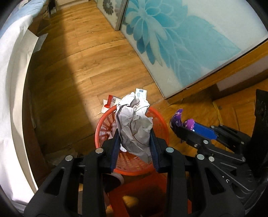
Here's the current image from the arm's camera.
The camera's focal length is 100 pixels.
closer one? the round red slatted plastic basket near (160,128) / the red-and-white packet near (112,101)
the round red slatted plastic basket
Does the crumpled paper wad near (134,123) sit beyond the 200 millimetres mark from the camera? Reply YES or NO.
NO
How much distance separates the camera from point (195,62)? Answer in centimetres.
38.4 centimetres
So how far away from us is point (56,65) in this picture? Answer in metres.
0.570 metres
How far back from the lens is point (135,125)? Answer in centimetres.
11.8 centimetres
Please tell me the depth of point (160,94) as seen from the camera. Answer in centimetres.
74.3 centimetres
